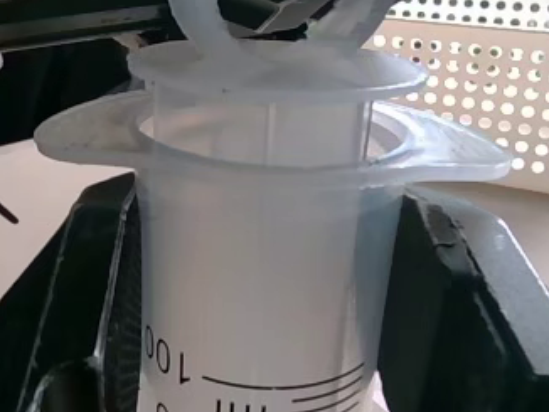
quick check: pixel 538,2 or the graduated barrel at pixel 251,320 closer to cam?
The graduated barrel at pixel 251,320
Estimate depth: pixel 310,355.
8.8 centimeters
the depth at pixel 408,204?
8.8 centimeters
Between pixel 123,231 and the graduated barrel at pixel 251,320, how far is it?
1.9 centimeters
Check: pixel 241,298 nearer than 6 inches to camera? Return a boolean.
True
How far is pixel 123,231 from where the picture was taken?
8.0 centimeters
